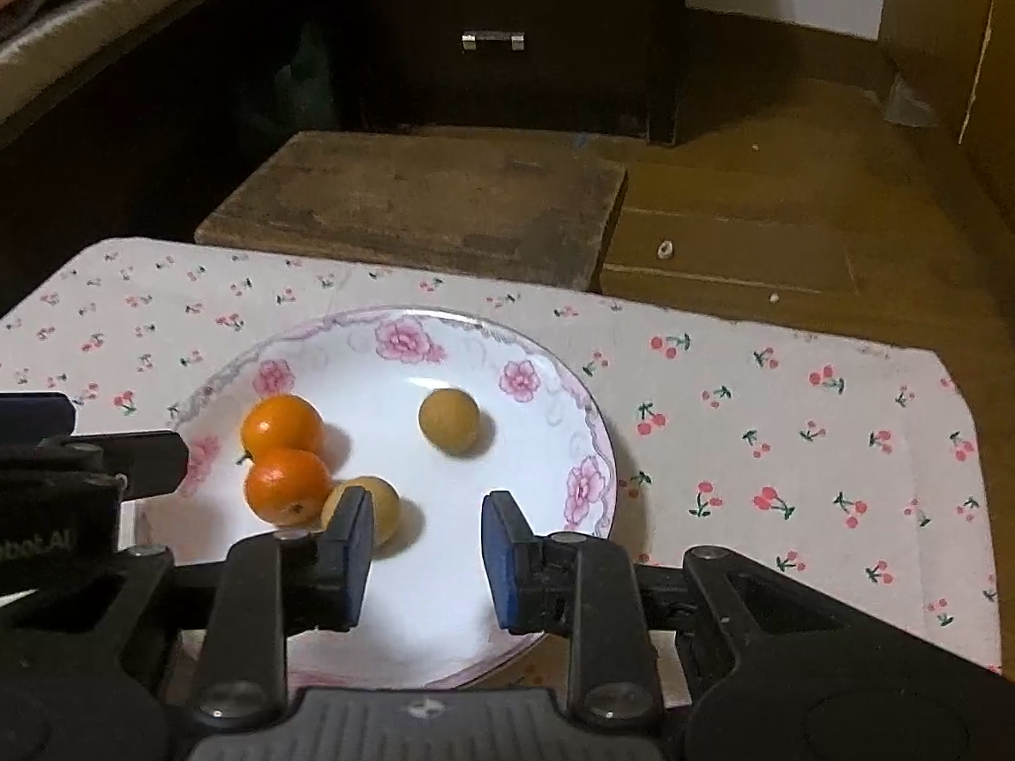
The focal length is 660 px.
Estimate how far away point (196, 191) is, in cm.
72.6
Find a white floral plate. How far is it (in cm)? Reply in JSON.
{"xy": [366, 365], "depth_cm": 30.8}
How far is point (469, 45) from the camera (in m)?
0.905
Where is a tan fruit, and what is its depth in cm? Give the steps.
Location: (450, 418)
Edge pixels: (449, 388), (449, 454)
Apparent span = 454 - 388 = 66 px
Actual span: about 2.7 cm
Distance = focal length * actual span / apparent span = 660 * 2.7 / 66 = 27.0 cm
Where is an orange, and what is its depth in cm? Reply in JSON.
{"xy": [288, 481], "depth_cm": 24.5}
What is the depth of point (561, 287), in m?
0.359
